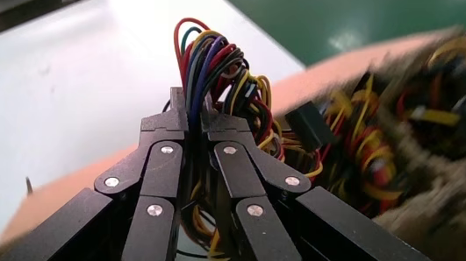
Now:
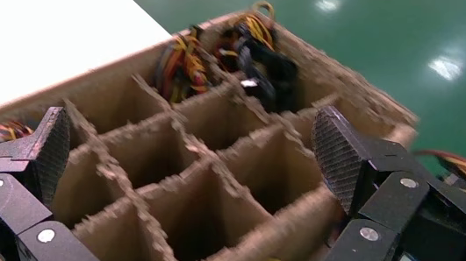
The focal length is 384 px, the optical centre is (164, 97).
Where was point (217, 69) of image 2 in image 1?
[409, 148]
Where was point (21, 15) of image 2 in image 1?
[106, 34]
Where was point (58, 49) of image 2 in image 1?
[146, 75]
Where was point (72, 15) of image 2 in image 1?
[162, 31]
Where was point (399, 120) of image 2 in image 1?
out of view
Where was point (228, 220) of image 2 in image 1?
out of view
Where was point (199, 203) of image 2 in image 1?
out of view
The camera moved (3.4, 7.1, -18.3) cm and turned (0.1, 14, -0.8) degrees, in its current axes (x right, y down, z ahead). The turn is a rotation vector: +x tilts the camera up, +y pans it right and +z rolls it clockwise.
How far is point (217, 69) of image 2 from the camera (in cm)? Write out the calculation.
Match in image 1: (409, 148)
Lens distortion: small
With the camera's turn undone = (409, 148) rotated by (-0.1, -14, 0.8) degrees = (292, 145)
Disparity in y = 145 - 69 = 76 px
Pixels from centre = 145 - 97 = 48 px
Depth = (focal length × move down - pixels from centre × move ahead) / disparity = (384 × 7.1 - 48 × (-18.3)) / 76 = (2726.4 - (-878.4)) / 76 = 3604.8 / 76 = 47.4 cm
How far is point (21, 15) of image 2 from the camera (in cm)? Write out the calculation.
Match in image 1: (106, 34)
Lens distortion: small
With the camera's turn undone = (106, 34) rotated by (-0.1, -14, 0.8) degrees = (5, 29)
Disparity in x = 5 - 21 = -16 px
Pixels from centre = 5 - 164 = -159 px
Depth = (focal length × move right - pixels from centre × move ahead) / disparity = (384 × 3.4 - (-159) × (-18.3)) / (-16) = (1305.6 - 2909.7) / (-16) = -1604.1 / (-16) = 100.3 cm
